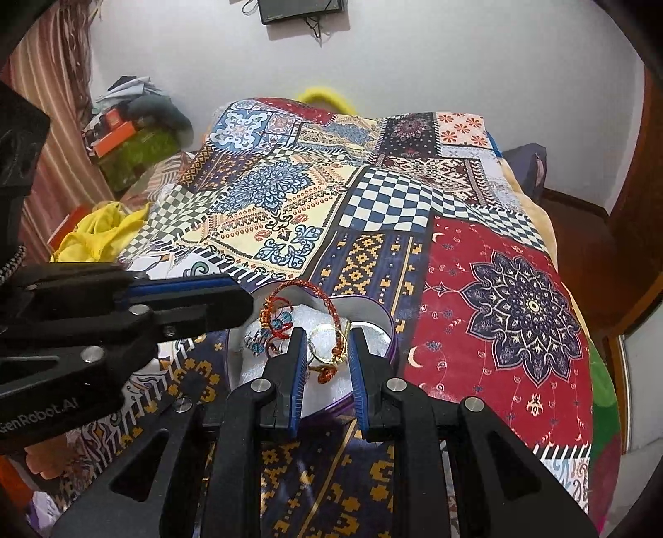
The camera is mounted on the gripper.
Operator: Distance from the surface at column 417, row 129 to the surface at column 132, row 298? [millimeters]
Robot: approx 635 millimeters
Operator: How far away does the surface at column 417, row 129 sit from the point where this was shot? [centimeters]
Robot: Close to 51.5 centimeters.
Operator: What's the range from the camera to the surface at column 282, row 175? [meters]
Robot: Depth: 0.308 meters.
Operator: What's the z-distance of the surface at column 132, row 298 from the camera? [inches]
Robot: Approximately 3.2 inches.
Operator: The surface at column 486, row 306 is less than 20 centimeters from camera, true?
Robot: yes
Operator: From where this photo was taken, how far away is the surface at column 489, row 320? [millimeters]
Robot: 146 millimeters from the camera.
